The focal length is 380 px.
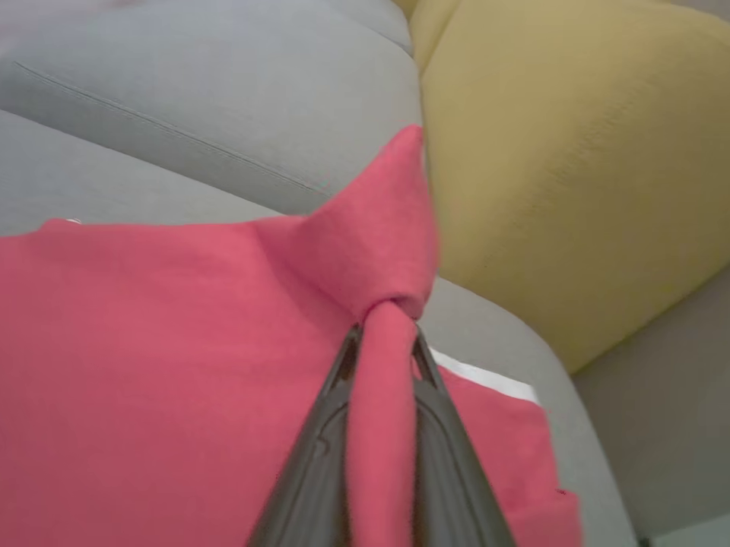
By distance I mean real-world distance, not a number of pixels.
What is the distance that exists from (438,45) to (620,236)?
908mm

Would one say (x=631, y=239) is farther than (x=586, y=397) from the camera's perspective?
No

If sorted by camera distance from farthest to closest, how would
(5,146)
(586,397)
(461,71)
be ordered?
(461,71) → (586,397) → (5,146)

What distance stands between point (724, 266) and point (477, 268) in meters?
0.311

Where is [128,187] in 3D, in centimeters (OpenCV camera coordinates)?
(-17.8, -6.5, 29.1)

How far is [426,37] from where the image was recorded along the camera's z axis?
4.218 ft

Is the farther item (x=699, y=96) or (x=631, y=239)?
(x=631, y=239)

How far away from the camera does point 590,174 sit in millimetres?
394

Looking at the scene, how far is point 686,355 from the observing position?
17.95 inches

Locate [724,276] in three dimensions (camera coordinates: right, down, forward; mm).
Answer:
(455, 3, 444)

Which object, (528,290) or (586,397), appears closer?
(528,290)

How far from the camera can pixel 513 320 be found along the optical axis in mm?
437

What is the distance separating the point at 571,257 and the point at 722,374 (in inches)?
9.15

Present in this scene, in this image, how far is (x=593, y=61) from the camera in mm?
396

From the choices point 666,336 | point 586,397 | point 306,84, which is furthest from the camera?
point 306,84

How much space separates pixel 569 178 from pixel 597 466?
291mm

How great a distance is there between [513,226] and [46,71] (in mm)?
543

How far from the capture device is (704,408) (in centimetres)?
42.4

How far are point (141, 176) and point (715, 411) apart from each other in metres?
0.661

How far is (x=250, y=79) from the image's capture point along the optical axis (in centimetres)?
56.1

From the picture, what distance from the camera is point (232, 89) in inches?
20.29

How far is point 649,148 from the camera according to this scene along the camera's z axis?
370mm

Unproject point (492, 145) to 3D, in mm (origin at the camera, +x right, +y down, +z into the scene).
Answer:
(171, -172, 510)
